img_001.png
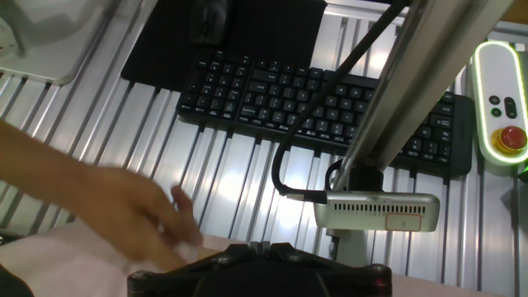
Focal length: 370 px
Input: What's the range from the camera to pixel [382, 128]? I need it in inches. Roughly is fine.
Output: 10
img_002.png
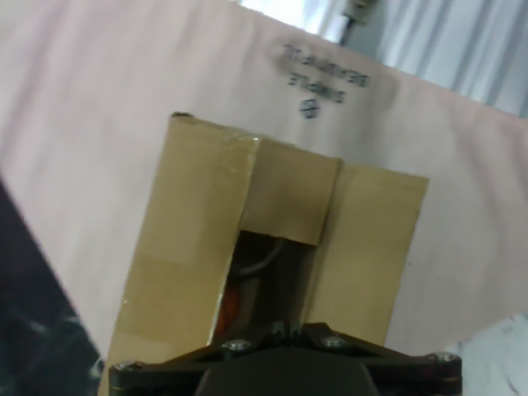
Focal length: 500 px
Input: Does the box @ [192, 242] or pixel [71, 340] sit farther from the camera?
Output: pixel [71, 340]
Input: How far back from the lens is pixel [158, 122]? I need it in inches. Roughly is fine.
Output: 17
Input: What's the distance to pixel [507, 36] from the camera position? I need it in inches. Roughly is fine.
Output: 19
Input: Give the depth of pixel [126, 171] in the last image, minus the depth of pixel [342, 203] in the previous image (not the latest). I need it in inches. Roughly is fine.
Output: 6
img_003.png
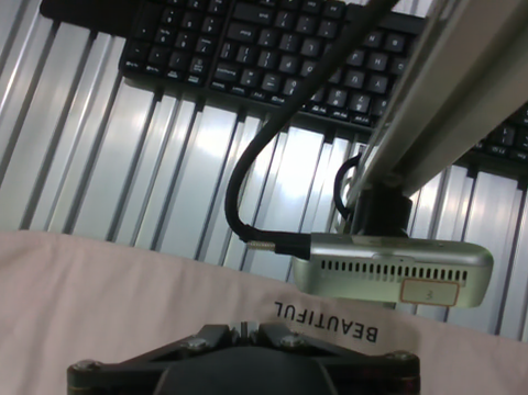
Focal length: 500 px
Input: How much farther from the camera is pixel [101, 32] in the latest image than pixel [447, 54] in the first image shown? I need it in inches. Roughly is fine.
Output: 11
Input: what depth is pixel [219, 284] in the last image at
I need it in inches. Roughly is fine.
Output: 16
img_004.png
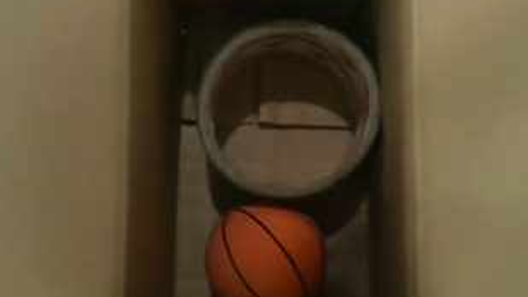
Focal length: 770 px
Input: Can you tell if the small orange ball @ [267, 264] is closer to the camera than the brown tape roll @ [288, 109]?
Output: yes
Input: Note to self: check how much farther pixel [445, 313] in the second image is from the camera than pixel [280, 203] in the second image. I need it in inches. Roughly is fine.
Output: 7
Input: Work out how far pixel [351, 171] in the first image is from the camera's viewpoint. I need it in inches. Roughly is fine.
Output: 12
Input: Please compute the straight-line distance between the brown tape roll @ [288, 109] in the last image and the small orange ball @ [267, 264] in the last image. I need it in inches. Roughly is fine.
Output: 4
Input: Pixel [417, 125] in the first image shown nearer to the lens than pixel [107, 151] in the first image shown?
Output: yes
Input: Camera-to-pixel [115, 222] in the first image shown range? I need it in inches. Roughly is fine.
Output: 12
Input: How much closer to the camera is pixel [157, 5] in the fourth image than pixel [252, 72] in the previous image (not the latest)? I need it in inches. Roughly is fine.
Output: 3
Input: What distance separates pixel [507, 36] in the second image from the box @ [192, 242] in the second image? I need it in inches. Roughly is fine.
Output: 15
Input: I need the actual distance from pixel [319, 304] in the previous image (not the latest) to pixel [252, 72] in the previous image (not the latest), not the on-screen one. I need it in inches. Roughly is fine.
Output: 8
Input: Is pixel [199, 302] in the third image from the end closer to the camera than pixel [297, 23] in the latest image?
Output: yes
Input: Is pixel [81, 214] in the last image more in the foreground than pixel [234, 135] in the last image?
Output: yes
